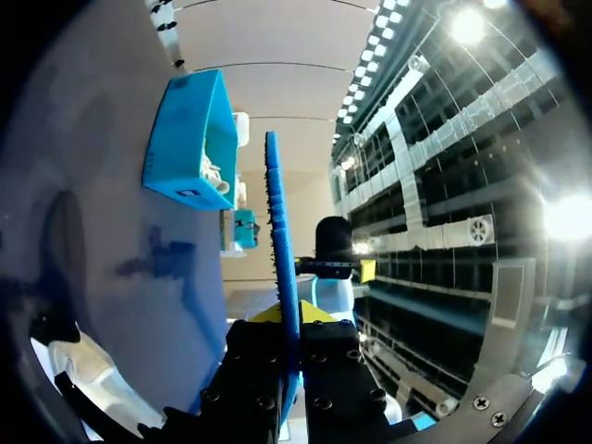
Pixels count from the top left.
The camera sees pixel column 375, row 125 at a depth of 5.4 m.
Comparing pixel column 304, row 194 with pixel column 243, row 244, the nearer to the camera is pixel column 243, row 244.
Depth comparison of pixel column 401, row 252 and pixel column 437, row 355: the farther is pixel column 401, row 252.
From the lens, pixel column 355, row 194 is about 7.1 m away.
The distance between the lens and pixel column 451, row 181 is 3.3 m.
